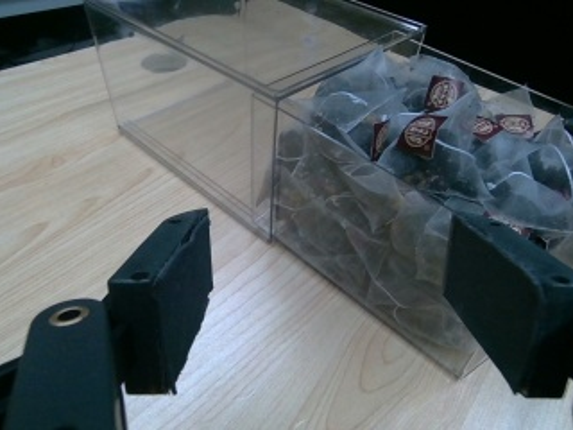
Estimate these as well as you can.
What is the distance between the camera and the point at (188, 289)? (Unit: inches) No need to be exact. 3 in
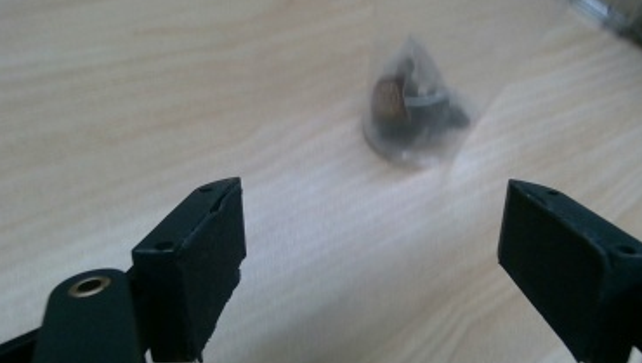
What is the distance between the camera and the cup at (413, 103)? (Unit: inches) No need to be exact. 6 in
